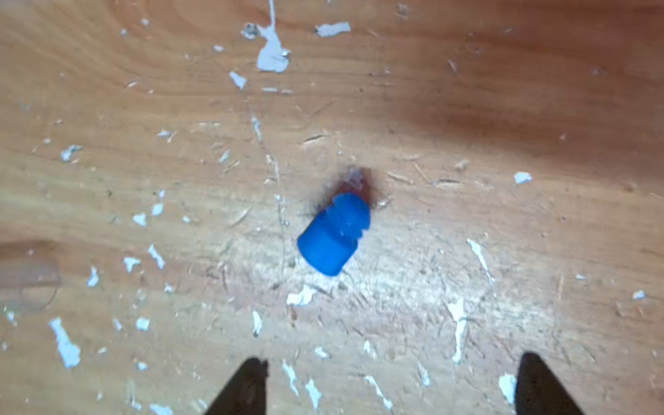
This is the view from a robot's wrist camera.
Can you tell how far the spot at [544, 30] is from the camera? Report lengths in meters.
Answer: 0.116 m
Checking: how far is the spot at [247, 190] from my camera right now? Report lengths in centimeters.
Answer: 16.1 cm
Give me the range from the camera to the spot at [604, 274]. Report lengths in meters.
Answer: 0.135 m
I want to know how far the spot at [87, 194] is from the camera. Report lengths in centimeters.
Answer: 18.1 cm
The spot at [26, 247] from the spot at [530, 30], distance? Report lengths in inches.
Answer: 7.6 in
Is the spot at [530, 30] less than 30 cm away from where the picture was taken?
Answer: Yes
